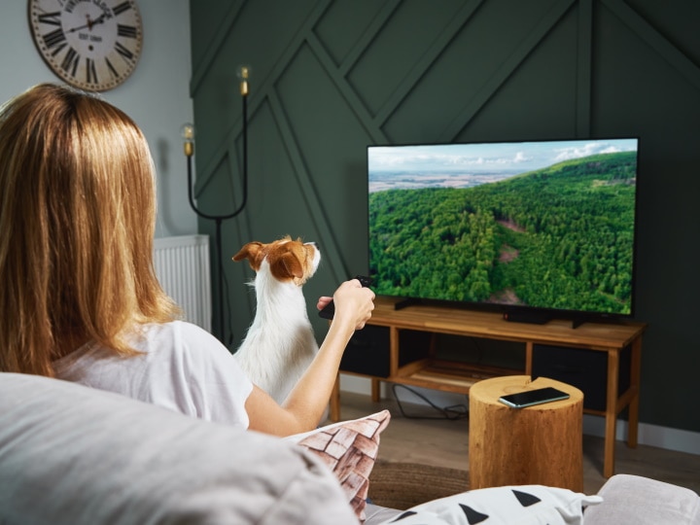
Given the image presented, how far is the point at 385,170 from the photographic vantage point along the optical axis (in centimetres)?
352

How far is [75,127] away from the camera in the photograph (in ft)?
3.07

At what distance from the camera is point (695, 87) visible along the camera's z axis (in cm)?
295

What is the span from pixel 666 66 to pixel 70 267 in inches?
110

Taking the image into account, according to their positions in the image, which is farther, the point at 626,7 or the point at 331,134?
the point at 331,134

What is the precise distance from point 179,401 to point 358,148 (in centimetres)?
294

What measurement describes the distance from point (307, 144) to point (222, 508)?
11.8ft

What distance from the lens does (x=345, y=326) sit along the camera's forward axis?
5.20 feet

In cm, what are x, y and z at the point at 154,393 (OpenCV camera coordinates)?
(-27, 18, 99)

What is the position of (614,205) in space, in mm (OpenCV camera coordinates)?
(1083, -232, 2950)

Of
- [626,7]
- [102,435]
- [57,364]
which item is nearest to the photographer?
[102,435]

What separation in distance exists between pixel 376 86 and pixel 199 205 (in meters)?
1.45

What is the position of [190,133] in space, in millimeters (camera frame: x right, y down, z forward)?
(-917, -738, 4100)

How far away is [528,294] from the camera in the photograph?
3.19m

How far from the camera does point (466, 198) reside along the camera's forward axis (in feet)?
10.8

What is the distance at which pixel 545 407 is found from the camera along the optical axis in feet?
7.12

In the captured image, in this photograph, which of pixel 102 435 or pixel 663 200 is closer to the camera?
pixel 102 435

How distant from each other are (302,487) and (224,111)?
3.97m

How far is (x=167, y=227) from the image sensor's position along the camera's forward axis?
434 centimetres

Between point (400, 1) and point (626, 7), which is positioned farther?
point (400, 1)

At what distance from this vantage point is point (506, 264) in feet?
10.6

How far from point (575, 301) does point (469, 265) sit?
19.8 inches

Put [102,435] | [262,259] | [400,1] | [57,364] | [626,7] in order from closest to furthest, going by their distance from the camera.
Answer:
[102,435] → [57,364] → [262,259] → [626,7] → [400,1]
